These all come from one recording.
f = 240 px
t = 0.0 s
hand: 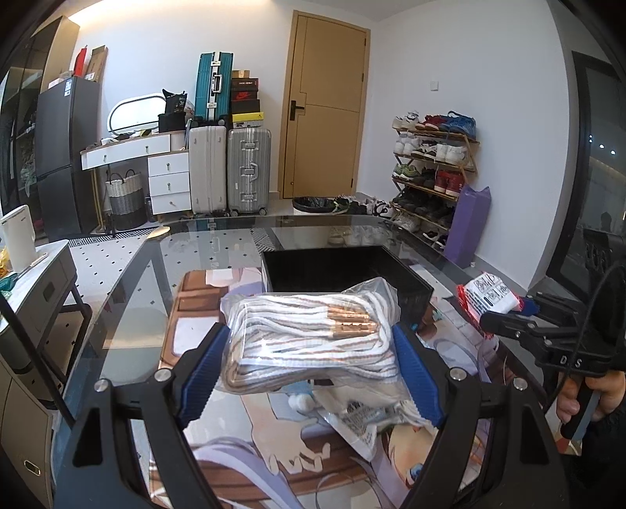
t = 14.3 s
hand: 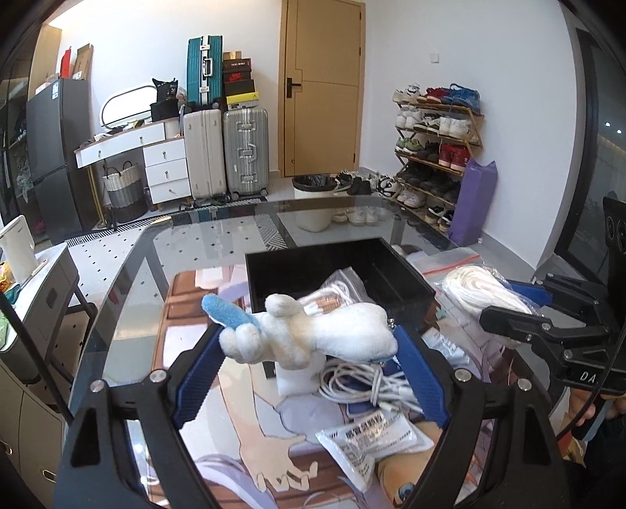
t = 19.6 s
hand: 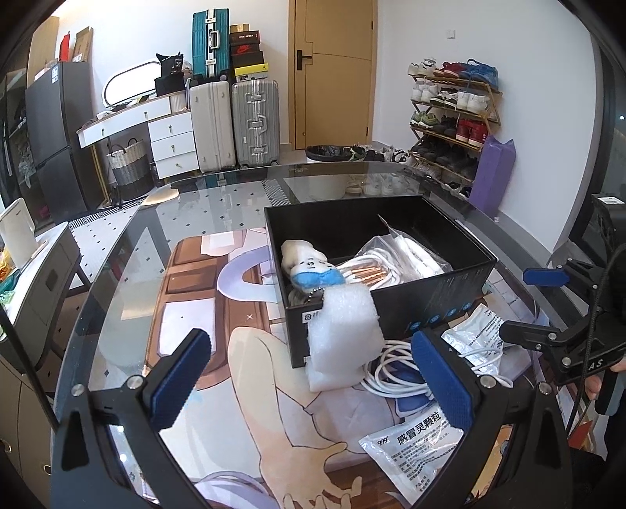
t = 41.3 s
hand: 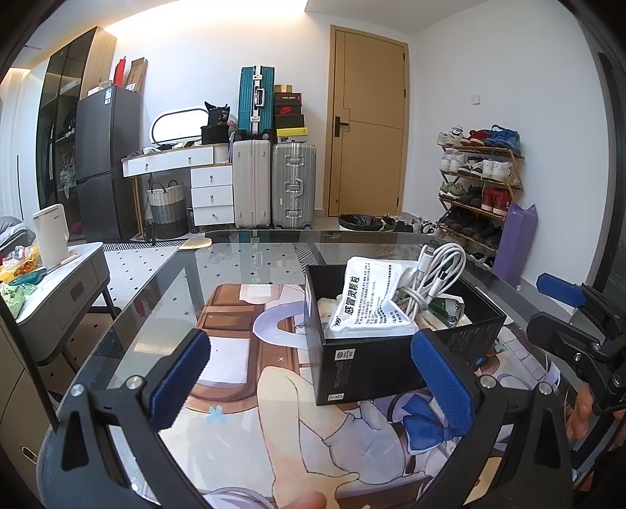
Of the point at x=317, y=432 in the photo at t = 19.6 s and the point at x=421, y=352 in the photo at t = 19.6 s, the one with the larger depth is the point at x=317, y=432 in the photo at t = 19.6 s.
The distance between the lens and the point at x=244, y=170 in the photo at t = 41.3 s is 1.69 metres.
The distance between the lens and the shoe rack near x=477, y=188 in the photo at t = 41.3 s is 1.38 metres.
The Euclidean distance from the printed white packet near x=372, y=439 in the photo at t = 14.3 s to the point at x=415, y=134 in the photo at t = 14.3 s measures 2.07 metres.
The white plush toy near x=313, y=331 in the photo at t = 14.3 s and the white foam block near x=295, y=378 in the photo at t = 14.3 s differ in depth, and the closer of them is the white plush toy.
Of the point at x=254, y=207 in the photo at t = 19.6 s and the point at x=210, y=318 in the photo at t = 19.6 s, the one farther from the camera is the point at x=254, y=207 in the photo at t = 19.6 s.
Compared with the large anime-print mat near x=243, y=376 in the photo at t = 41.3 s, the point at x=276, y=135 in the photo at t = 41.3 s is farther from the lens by 1.54 metres.
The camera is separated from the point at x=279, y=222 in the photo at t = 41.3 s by 1.92 metres.
